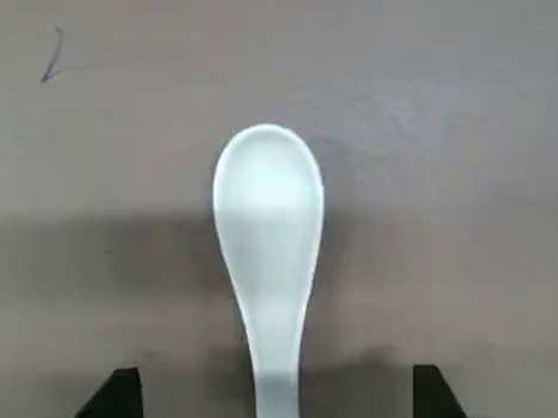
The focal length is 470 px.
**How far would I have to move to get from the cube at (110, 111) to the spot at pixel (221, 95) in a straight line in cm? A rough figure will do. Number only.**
not found

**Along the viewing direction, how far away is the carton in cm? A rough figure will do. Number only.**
not found

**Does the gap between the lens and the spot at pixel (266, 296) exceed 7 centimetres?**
yes

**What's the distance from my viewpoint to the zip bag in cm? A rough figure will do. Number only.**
not found

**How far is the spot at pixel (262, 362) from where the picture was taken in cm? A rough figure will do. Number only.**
16

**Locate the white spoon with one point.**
(269, 219)

